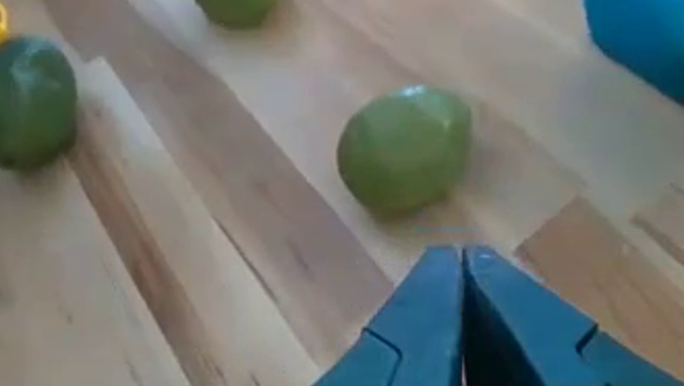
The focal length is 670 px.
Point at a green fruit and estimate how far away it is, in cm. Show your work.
Position in the image: (405, 148)
Edge pixels: (342, 180), (472, 120)
Span in the image = √((472 - 342)² + (180 - 120)²) = 143 px
Real span ≈ 5.9 cm
Depth = focal length × real span / span in the image = 670 × 5.9 / 143 = 27.6 cm
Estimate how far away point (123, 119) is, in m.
0.354
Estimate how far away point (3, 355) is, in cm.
28.9
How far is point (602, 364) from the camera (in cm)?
6.6
